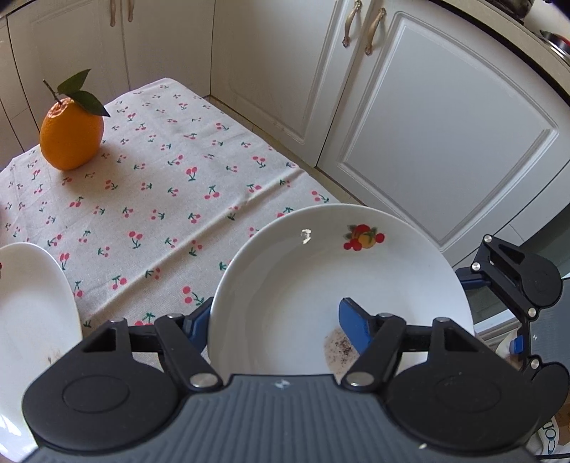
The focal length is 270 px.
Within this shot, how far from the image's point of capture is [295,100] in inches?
31.10

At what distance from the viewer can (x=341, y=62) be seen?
1.923 feet

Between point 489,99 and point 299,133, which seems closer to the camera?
point 489,99

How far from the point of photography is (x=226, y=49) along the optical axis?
0.839 meters

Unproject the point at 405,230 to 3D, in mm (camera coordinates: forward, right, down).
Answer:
(173, 86, -6)

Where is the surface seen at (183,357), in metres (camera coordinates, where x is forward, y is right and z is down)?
(0.069, -0.029, 0.035)

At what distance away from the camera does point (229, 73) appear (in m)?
0.917

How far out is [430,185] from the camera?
646 millimetres

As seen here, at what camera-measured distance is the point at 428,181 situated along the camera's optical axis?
0.647 m

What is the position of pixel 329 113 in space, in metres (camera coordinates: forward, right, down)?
(0.732, 0.142, -0.383)

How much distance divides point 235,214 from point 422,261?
159 mm

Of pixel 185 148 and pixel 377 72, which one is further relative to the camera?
pixel 377 72

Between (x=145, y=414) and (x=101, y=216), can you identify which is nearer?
(x=145, y=414)

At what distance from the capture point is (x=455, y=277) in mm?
161

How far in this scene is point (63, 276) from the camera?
0.140m

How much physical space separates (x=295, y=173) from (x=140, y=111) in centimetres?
23.2

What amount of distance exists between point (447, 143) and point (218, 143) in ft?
1.849

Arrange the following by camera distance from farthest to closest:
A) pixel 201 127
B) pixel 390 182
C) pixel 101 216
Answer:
pixel 390 182
pixel 201 127
pixel 101 216

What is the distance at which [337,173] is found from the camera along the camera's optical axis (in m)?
0.876

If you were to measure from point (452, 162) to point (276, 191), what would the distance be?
555 mm

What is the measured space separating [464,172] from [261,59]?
28.93 inches

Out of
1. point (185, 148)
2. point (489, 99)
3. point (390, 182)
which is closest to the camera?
point (185, 148)

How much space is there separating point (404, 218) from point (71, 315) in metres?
0.851
